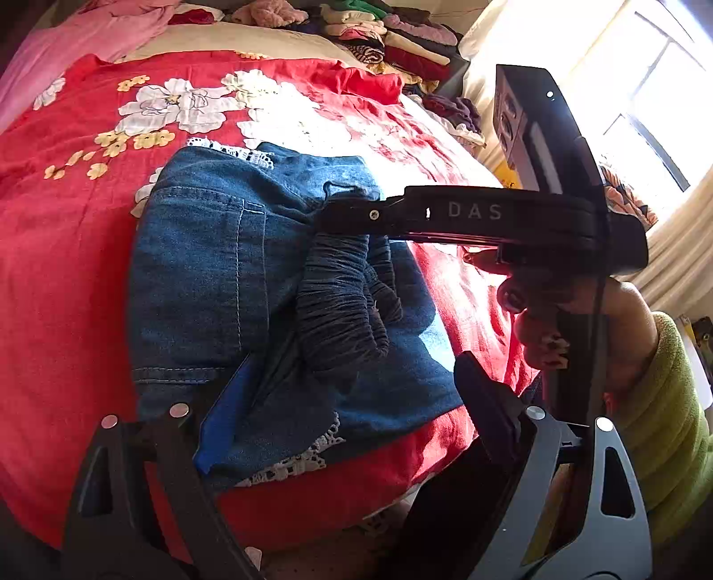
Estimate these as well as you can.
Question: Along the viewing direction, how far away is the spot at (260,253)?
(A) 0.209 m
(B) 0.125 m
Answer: (B)

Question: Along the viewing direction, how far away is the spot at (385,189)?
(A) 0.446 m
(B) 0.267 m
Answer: (B)

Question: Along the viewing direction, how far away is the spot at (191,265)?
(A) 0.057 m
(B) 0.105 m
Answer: (B)

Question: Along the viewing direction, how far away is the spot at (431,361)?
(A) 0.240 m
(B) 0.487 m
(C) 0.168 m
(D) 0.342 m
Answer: (C)

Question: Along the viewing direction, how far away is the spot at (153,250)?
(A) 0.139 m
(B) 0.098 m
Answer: (B)

